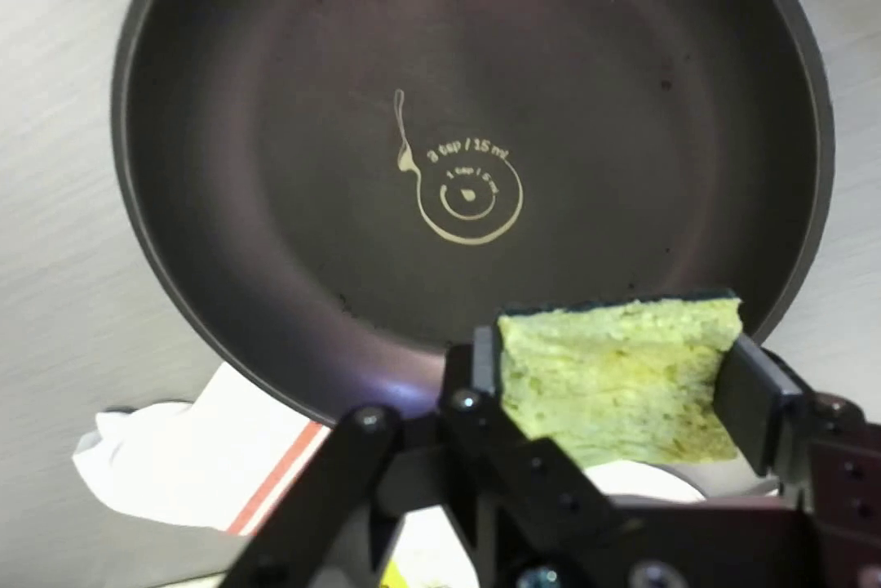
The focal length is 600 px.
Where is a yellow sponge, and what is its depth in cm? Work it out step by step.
Pixel: (609, 368)
Edge pixels: (618, 305), (625, 458)
Apparent size = √((625 − 618)² + (458 − 305)²) = 153 px
True size ≈ 4.3 cm
Depth = focal length × true size / apparent size = 600 × 4.3 / 153 = 16.9 cm
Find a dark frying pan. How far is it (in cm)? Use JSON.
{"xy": [410, 164], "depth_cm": 31.2}
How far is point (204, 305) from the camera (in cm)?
30.8
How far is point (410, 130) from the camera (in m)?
0.301
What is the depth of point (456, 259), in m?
0.343
